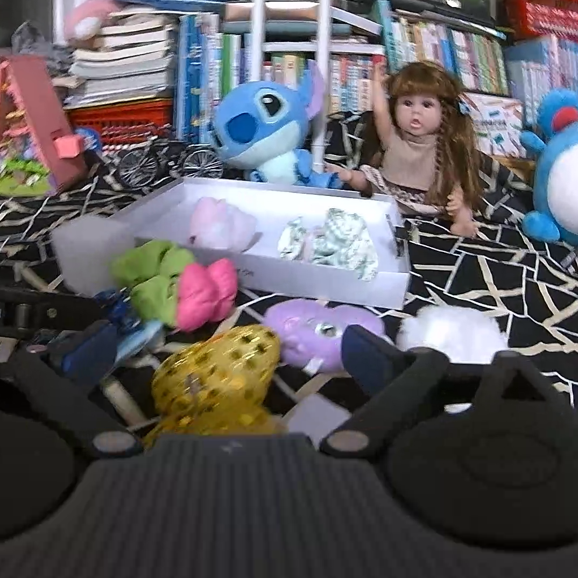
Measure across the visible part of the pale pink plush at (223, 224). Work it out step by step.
True size ≈ 6.7 cm
Endpoints: (189, 220), (256, 229)
Apparent size = √((256 - 189)² + (229 - 220)²) = 68 px
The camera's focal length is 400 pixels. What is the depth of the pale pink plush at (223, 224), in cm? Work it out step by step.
Distance = focal length · true size / apparent size = 400 · 6.7 / 68 = 39.4 cm
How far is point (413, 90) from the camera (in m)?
0.467
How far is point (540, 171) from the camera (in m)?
0.436
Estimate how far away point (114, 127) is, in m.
0.691
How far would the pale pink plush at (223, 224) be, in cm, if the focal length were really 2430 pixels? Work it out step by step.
Distance = focal length · true size / apparent size = 2430 · 6.7 / 68 = 239.4 cm
